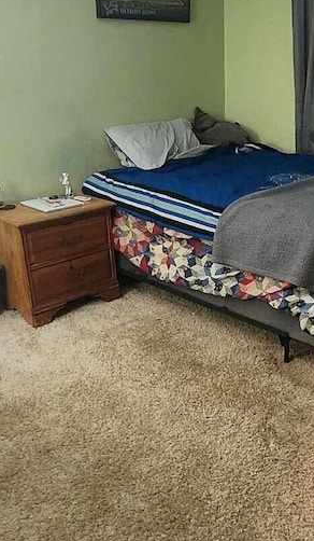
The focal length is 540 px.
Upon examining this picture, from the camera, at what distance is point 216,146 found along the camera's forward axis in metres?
3.71

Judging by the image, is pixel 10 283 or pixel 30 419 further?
pixel 10 283

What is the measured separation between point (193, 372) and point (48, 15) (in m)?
2.13

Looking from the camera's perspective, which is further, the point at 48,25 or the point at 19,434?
the point at 48,25

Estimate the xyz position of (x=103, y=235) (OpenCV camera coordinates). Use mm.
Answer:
(-300, -206, 3101)

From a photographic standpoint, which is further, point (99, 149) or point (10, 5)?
point (99, 149)

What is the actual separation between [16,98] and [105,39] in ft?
2.40

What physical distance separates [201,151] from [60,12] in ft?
4.01

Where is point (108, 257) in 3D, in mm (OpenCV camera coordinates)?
(-280, -85, 3160)

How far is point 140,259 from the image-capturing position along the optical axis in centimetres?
306

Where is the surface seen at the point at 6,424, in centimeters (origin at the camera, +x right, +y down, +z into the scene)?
(-59, 60, 223)

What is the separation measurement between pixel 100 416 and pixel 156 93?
2345 millimetres

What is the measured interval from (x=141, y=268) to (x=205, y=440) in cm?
124

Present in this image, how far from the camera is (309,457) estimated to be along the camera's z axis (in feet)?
6.44

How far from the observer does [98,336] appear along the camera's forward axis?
112 inches

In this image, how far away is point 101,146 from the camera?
3.50 metres

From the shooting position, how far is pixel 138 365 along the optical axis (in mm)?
2571

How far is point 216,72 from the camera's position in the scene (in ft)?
13.3

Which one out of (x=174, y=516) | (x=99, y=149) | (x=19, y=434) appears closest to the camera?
(x=174, y=516)

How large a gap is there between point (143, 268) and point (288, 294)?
3.22 ft

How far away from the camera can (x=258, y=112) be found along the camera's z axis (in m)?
4.01

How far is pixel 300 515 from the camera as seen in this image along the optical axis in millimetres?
1736

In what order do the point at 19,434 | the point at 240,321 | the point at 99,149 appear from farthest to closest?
the point at 99,149 > the point at 240,321 > the point at 19,434
